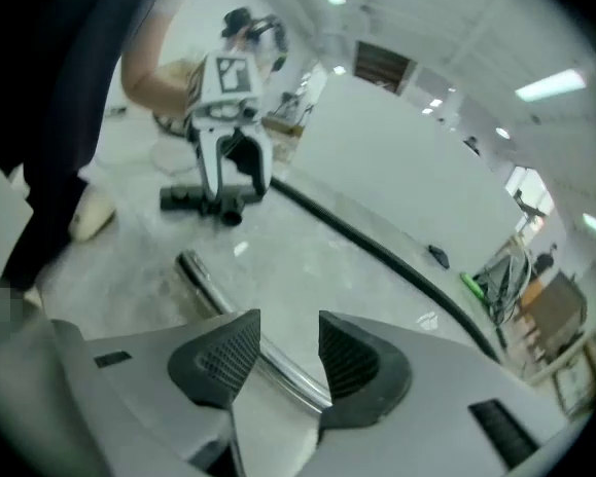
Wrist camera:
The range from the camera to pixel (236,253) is 10.9 in.
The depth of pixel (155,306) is 6.0 in.
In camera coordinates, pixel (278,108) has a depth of 132.6 in.
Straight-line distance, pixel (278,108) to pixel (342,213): 173.2 in.
